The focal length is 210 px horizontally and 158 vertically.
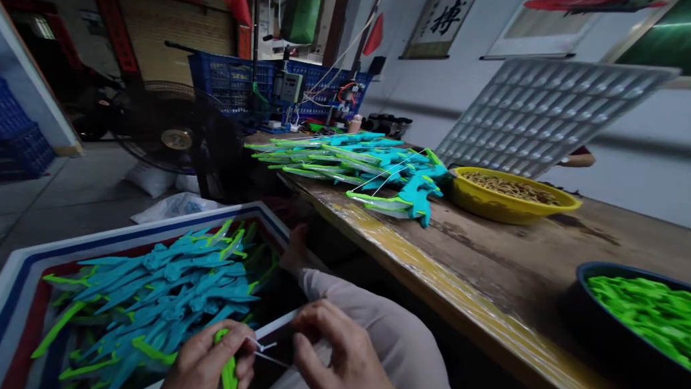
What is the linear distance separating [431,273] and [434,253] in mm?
80

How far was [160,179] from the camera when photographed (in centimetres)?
126.9

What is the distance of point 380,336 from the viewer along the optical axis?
1.193 feet

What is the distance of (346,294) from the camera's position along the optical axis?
46.8cm

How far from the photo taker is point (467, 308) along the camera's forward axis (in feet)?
1.433

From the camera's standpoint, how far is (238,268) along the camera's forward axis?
782 mm

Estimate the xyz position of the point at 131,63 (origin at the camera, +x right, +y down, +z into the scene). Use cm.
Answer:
(-403.8, -333.4, 302.6)

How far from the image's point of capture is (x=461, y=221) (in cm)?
75.2

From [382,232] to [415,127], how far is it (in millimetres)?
2657

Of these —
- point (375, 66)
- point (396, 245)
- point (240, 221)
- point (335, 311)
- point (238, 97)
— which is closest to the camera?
point (335, 311)

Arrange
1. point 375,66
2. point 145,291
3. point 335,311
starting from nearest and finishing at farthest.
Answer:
point 335,311 → point 145,291 → point 375,66

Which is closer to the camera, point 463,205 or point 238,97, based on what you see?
point 463,205

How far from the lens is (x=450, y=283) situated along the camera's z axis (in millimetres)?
480

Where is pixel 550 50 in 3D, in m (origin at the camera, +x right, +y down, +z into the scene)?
(1.456, -1.433, 1.962)

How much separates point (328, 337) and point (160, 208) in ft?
4.990

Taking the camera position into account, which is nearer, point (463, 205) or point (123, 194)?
point (463, 205)

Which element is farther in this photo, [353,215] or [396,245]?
[353,215]

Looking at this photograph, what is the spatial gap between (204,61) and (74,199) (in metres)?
1.590

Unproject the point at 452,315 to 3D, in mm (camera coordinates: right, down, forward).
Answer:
(180, 288, 441)

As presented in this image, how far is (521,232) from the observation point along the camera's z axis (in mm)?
791

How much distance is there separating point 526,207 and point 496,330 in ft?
1.615

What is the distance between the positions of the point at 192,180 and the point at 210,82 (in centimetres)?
83.4

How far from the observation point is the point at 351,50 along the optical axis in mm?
1507
